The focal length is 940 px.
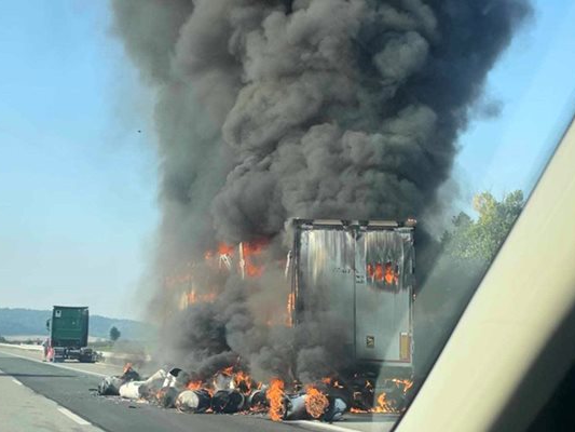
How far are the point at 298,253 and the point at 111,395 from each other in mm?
4063

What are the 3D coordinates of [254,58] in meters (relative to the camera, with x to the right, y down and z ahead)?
(-1.02, -4.78, 28.62)

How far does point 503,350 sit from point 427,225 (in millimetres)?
12752

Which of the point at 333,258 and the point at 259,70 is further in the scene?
the point at 259,70

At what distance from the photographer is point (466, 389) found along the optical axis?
249cm

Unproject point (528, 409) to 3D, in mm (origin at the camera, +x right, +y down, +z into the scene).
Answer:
(621, 500, 2407)

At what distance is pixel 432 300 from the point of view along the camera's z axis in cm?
375

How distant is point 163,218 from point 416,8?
10.9 m

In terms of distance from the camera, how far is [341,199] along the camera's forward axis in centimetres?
2486

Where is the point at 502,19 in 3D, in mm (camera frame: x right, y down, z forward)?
(4014, -3662, 17441)

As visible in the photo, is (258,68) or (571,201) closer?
(571,201)

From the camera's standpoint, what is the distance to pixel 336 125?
89.6ft

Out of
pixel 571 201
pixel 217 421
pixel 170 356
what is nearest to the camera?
pixel 571 201

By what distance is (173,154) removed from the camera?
31.3 m

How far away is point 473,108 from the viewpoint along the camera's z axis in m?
15.6

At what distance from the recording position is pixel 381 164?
2547 centimetres

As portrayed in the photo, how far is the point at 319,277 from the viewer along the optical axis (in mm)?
16303

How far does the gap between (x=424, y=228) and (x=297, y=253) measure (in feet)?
8.07

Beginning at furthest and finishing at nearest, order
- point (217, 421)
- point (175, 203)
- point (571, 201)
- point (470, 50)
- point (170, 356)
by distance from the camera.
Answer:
1. point (175, 203)
2. point (470, 50)
3. point (170, 356)
4. point (217, 421)
5. point (571, 201)

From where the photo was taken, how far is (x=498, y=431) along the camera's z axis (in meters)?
2.45

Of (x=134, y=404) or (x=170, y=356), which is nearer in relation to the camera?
(x=134, y=404)

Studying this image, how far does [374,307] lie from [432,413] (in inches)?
446

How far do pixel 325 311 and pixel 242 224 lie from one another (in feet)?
36.1
